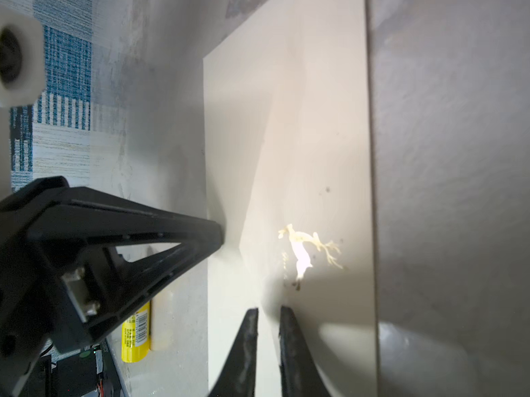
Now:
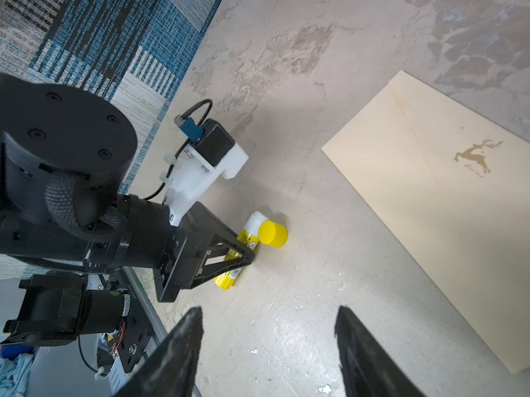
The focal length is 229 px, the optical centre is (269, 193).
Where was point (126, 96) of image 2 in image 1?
[46, 147]
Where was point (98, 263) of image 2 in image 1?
moved
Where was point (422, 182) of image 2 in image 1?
[235, 183]
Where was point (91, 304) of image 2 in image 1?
[57, 379]
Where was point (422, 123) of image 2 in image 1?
[224, 89]
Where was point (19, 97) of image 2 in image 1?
moved
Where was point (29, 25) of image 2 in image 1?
out of view
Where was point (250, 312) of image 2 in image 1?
[157, 369]
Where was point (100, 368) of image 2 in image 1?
out of view
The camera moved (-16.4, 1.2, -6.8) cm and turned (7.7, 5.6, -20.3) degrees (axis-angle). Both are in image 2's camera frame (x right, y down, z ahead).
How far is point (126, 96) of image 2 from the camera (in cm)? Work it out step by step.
Match in image 1: (46, 147)
Lens distortion: small, but non-square pixels can throw off triangulation
Depth: about 59.1 cm
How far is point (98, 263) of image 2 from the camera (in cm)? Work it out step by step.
Match in image 1: it moved, so can't triangulate
Depth: about 17.2 cm
